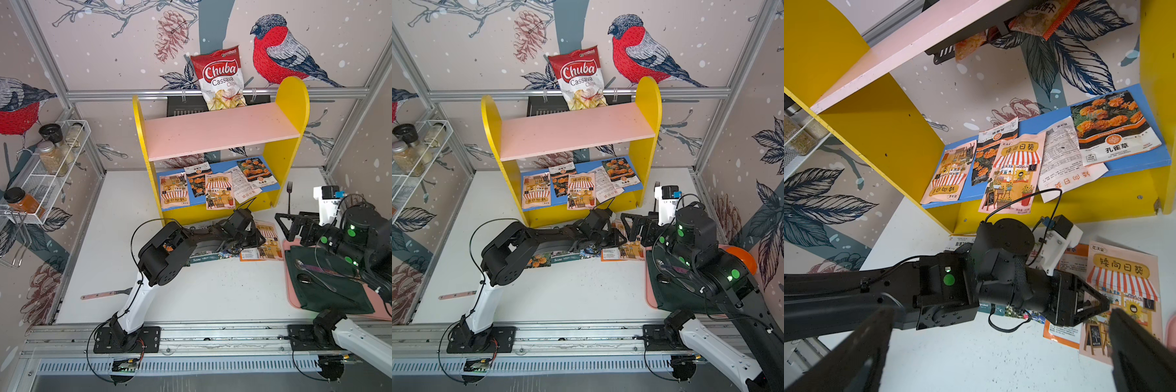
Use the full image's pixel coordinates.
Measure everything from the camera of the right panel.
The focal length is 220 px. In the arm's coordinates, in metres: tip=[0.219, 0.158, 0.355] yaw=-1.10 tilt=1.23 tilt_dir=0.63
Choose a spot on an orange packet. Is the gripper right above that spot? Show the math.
Orange packet: pixel (1062, 334)
Where the gripper would land: (1091, 381)
Error right in the picture ≈ -0.030 m
Error up in the picture ≈ 0.060 m
Picture right, in the arm's axes = (cos(yaw), sin(yaw)) = (cos(-1.10), sin(-1.10)) = (0.454, -0.891)
Picture up, in the arm's axes = (-sin(yaw), cos(yaw)) = (0.891, 0.454)
Move = error right × picture right + error up × picture up = -0.030 × (0.454, -0.891) + 0.060 × (0.891, 0.454) = (0.040, 0.054) m
Goal = tip + move = (0.219, 0.158) + (0.040, 0.054) = (0.259, 0.212) m
Distance to move = √(0.040² + 0.054²) = 0.067 m
Lined up (within 0.02 m)? 0.067 ≥ 0.02, so no
